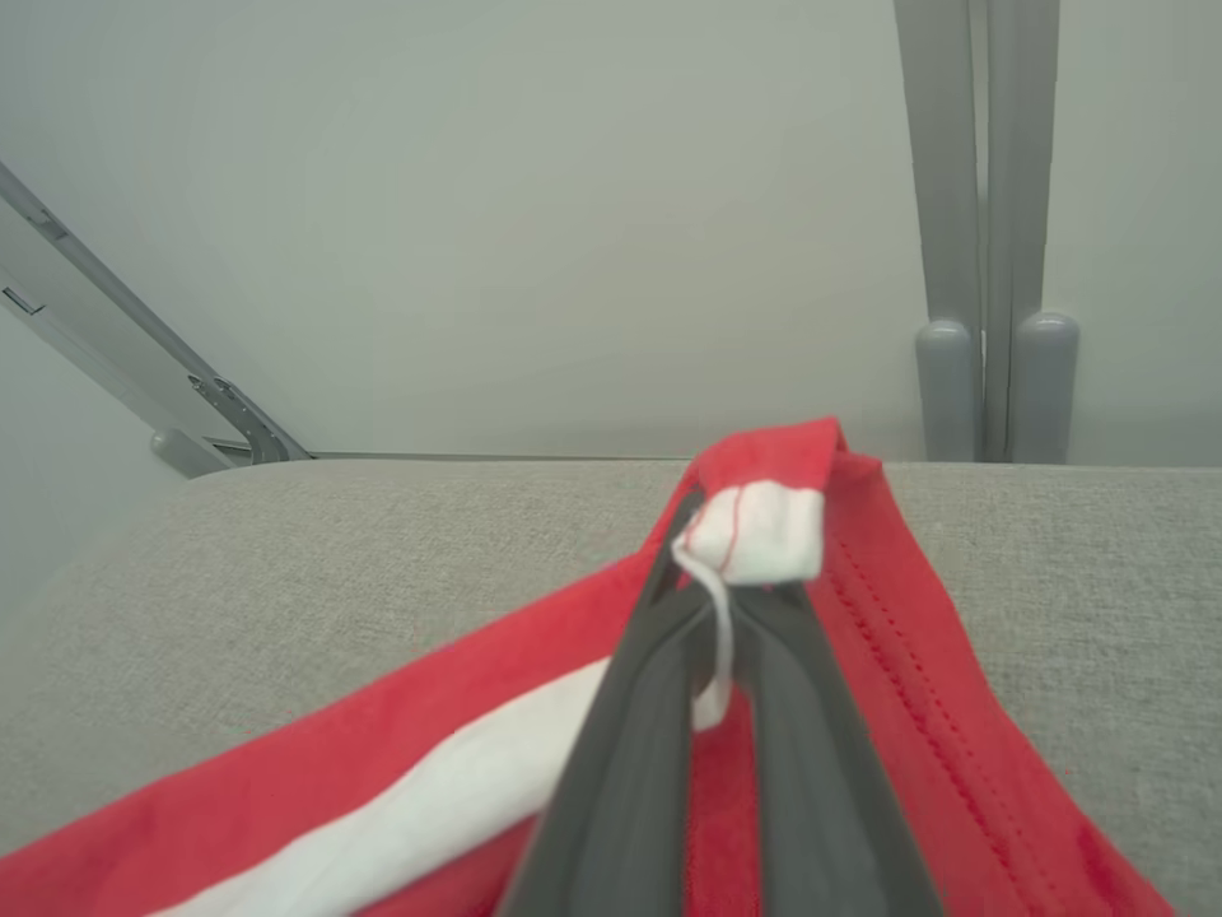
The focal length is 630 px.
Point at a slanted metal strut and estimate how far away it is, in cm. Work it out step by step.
Location: (77, 298)
Edge pixels: (29, 327), (96, 257)
Apparent size = √((96 - 29)² + (327 - 257)²) = 97 px
Real size ≈ 11.4 cm
Distance = focal length · real size / apparent size = 630 · 11.4 / 97 = 74.0 cm
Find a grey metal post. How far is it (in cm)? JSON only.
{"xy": [1022, 196], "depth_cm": 37.4}
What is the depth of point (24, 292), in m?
0.70
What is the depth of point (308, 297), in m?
0.64
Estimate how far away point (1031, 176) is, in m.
0.36
